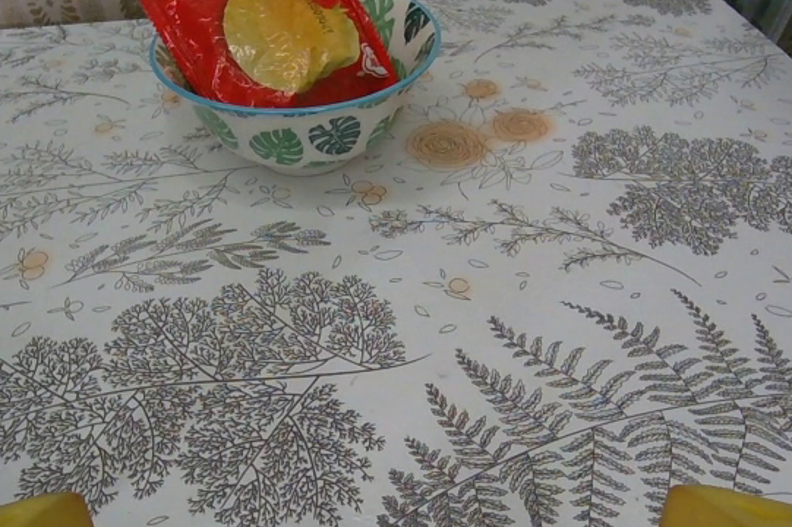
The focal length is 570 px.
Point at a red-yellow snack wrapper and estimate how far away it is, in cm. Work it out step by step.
Pixel: (253, 41)
Endpoints: (178, 66), (367, 14)
Size in the image = sqrt((367 - 178)**2 + (66 - 14)**2) = 196 px
True size ~ 8.9 cm
Depth = focal length * true size / size in the image = 570 * 8.9 / 196 = 25.9 cm
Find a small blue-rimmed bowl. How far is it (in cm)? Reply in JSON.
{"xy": [296, 141], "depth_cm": 22.4}
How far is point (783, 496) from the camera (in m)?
0.17
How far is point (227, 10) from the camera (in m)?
0.24
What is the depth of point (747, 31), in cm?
35.3
